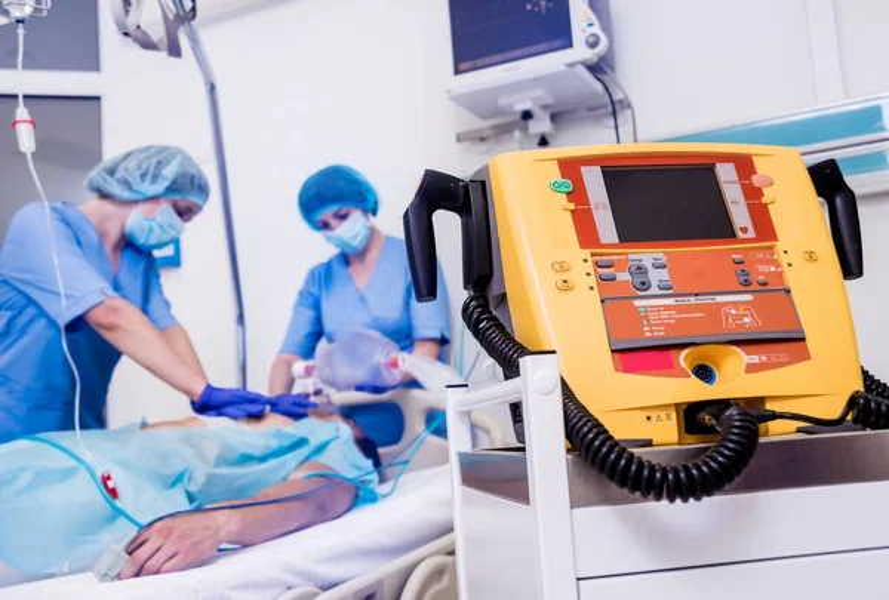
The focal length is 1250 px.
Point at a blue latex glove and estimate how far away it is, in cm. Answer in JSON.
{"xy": [230, 403], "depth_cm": 277.0}
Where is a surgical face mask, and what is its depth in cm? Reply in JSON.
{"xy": [153, 228], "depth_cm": 271.8}
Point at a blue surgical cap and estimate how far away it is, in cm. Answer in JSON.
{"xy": [150, 177], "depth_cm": 274.3}
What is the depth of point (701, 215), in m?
1.796
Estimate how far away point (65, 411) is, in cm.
250.4
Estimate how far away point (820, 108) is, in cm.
266.8
